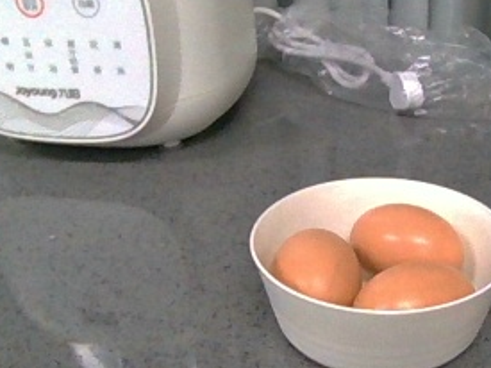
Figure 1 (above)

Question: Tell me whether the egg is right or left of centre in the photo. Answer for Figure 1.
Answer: right

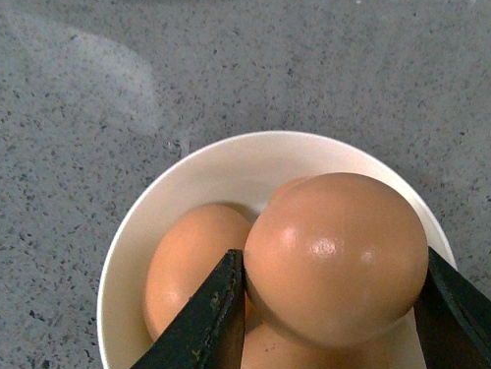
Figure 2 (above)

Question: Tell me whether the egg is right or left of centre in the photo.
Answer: right

